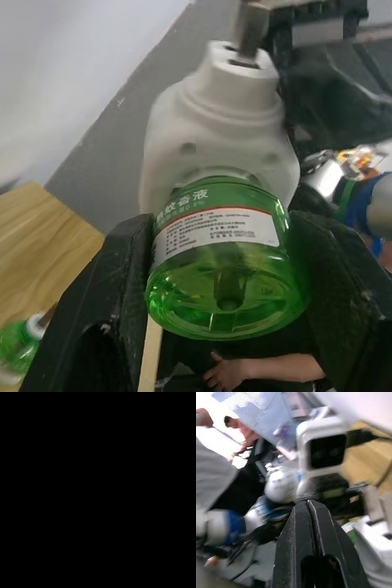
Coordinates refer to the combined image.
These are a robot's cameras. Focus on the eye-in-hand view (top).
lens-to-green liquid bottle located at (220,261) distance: 7.3 centimetres.
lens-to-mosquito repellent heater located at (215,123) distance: 9.5 centimetres.
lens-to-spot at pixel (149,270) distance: 8.1 centimetres.
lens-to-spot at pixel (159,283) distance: 7.7 centimetres.
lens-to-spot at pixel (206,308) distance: 8.5 centimetres.
